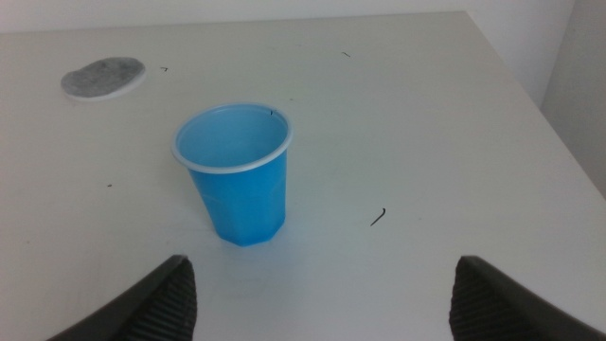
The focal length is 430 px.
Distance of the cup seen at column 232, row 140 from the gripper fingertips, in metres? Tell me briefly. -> Around 0.192 m to the cup seen at column 232, row 140.
